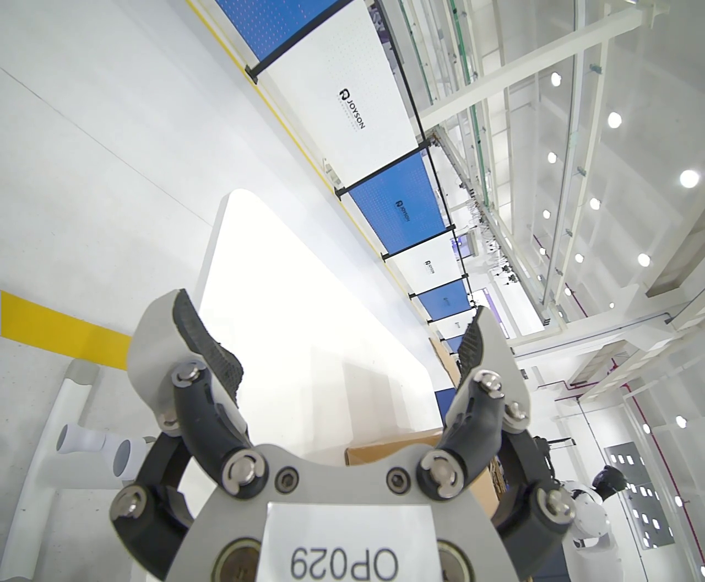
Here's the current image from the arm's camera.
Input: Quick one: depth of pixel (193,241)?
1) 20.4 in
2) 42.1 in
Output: 2
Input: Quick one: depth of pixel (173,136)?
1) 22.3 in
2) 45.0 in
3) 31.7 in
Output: 2
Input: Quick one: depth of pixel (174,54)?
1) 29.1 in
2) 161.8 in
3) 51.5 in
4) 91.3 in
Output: 3
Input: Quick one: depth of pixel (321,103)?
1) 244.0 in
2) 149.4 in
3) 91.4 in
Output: 3
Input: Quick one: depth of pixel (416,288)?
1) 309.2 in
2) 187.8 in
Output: 2
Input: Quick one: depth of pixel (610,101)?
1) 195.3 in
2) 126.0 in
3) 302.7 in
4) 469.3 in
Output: 2
